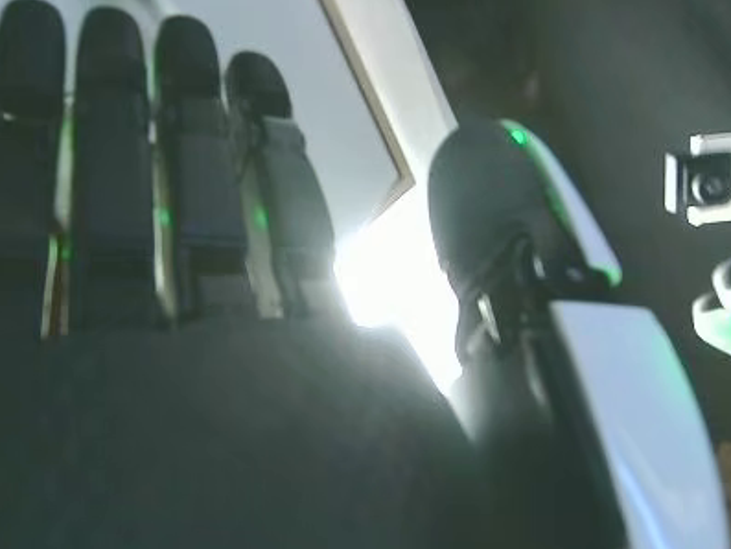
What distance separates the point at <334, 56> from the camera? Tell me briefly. About 40 centimeters.
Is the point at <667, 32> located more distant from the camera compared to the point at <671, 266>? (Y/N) N
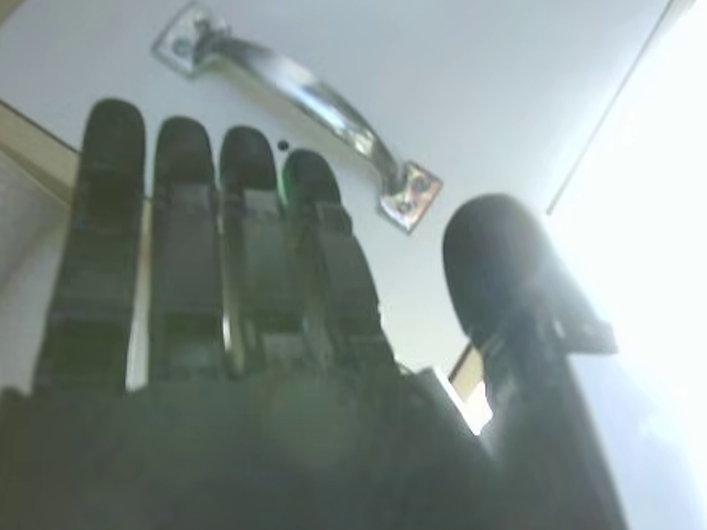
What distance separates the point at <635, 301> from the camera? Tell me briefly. About 44 centimeters.
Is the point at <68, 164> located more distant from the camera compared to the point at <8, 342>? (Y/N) N
